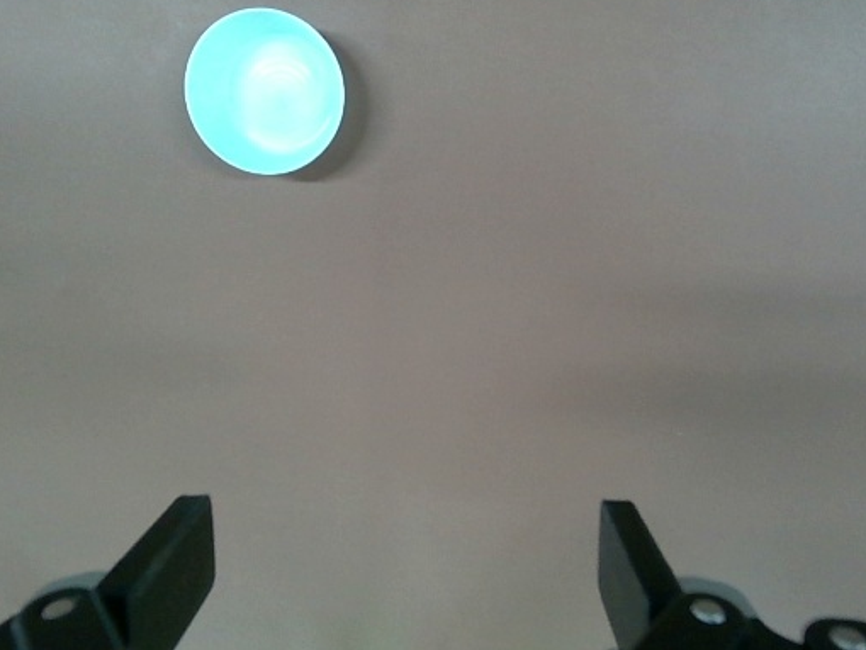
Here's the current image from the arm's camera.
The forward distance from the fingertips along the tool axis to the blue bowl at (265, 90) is 37.5 centimeters.
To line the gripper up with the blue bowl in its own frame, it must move 16.3 centimeters up.
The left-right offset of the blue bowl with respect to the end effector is 13.5 centimeters to the left.
